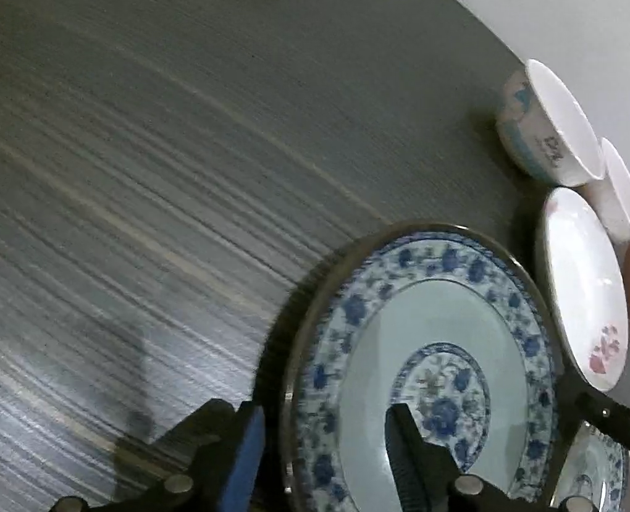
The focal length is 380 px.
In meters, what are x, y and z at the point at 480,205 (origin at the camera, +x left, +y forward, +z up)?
(-0.110, 0.236, 0.036)

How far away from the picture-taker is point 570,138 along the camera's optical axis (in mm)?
278

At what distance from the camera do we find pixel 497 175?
0.26 m

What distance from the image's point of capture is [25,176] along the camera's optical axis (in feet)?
0.39

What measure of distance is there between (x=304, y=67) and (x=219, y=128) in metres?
0.07

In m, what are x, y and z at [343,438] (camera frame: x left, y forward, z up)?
(-0.011, 0.135, -0.071)

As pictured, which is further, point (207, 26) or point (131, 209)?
point (207, 26)

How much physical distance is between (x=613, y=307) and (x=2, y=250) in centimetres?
43.2

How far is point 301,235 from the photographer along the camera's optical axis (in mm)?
166

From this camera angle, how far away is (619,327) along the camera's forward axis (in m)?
0.26

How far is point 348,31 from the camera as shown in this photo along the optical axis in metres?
0.24

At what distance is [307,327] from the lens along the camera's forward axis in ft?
0.43

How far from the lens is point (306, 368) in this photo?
0.13m

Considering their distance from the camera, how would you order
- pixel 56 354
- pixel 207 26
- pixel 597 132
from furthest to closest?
pixel 597 132
pixel 207 26
pixel 56 354

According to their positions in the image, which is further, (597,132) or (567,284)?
(597,132)

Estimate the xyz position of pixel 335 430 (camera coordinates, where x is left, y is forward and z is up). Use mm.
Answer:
(-7, 133, -66)

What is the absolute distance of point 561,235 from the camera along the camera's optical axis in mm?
267

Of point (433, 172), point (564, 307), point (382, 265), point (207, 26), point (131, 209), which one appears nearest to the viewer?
point (131, 209)

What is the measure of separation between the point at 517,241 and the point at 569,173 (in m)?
0.07

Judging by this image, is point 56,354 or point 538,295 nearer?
point 56,354

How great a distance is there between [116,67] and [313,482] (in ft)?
0.66

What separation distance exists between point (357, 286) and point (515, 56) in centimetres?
43.8

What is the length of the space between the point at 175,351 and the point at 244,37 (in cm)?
17.3
